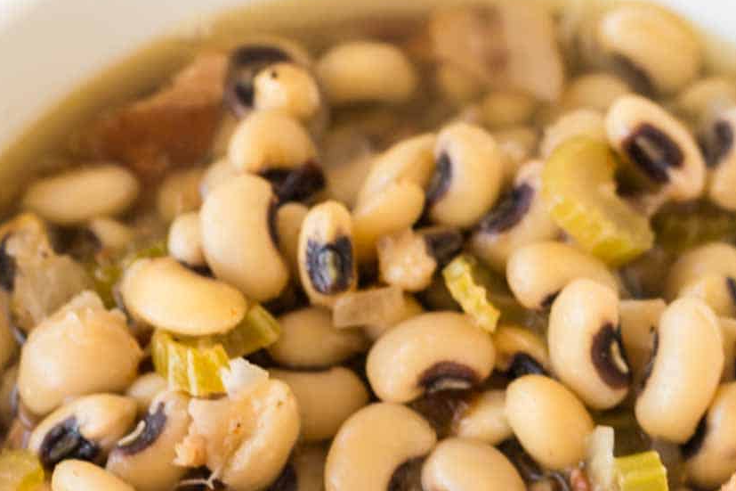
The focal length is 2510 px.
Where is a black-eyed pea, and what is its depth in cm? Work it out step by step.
Position in the image: (682, 371)
Edge pixels: (664, 438), (699, 300)
Apparent span = sqrt((699 - 664)**2 + (438 - 300)**2) = 142 px
Actual span ~ 1.3 cm
Depth = focal length * actual span / apparent span = 2510 * 1.3 / 142 = 23.0 cm
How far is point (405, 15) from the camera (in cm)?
27.0
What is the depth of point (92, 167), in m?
0.260
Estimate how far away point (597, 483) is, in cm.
23.7
